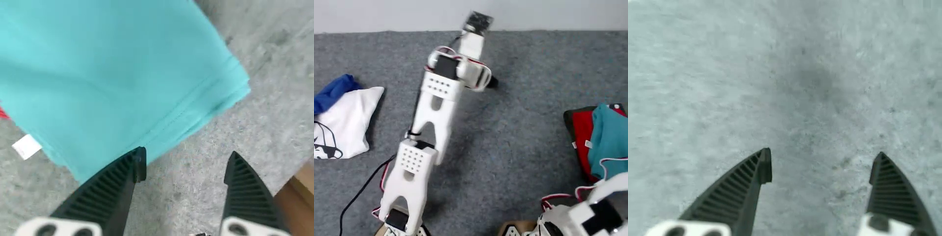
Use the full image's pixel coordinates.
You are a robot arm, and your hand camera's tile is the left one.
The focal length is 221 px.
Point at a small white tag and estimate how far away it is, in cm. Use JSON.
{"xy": [27, 146], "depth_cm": 15.9}
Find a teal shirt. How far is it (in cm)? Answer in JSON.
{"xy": [113, 69], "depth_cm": 16.2}
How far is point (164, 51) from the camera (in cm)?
14.8
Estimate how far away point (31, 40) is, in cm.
16.3
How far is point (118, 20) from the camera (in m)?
0.15
